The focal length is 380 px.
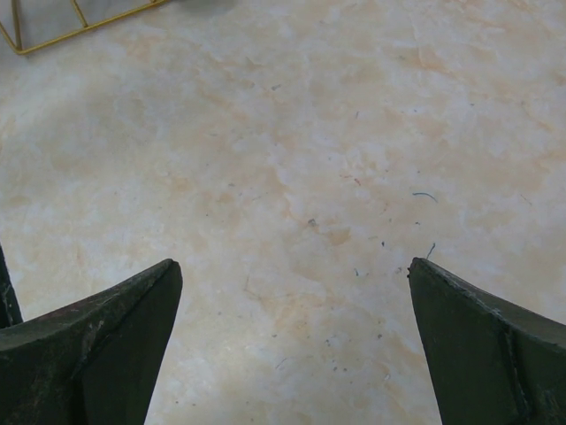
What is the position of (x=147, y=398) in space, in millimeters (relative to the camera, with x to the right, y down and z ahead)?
(-41, 57, 119)

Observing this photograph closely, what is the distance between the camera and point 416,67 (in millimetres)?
383

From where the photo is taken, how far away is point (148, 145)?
39.8 cm

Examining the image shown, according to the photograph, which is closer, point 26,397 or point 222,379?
point 26,397

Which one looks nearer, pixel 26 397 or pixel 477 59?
pixel 26 397

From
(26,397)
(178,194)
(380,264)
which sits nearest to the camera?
(26,397)

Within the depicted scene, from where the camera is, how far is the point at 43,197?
395 millimetres

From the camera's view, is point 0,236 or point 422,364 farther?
point 0,236

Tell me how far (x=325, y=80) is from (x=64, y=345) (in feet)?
1.203

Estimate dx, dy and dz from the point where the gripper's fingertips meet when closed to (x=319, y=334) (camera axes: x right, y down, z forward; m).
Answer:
(0.025, 0.076, 0.157)

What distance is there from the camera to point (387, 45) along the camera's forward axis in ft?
1.306

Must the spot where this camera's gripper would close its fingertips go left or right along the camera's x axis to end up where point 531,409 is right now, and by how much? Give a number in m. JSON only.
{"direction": "right", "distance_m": 0.042}

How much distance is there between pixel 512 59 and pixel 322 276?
0.290m

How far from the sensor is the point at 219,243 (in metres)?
0.347

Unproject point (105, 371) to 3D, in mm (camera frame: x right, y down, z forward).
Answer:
(-42, 38, 93)

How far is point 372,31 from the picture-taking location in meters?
0.408

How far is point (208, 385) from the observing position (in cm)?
30.5

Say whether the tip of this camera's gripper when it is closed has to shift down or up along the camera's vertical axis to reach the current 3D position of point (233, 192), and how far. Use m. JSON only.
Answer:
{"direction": "up", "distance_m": 0.040}

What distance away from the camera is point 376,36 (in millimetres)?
405

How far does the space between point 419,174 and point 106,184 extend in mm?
302

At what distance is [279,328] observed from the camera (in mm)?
312

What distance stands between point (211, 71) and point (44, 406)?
398 millimetres

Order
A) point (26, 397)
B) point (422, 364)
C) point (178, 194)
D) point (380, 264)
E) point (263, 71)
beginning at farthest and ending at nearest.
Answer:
point (263, 71) → point (178, 194) → point (380, 264) → point (422, 364) → point (26, 397)

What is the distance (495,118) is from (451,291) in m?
0.308

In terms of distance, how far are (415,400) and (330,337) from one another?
7.7 centimetres

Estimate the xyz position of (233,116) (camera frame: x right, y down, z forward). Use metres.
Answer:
(-0.050, -0.098, 0.395)

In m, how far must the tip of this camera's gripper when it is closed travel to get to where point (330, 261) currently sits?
0.181
